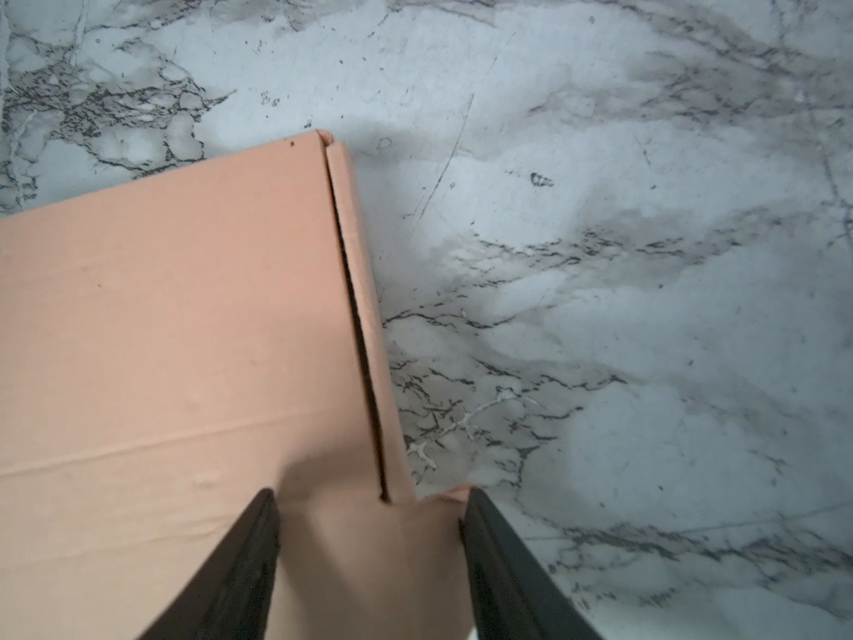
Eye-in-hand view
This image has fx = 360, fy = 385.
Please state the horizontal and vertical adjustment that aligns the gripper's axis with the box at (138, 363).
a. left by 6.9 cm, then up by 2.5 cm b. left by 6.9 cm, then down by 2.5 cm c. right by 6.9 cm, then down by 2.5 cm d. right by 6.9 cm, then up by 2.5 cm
a. left by 6.9 cm, then up by 2.5 cm
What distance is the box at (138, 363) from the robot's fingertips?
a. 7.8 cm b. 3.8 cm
a. 7.8 cm
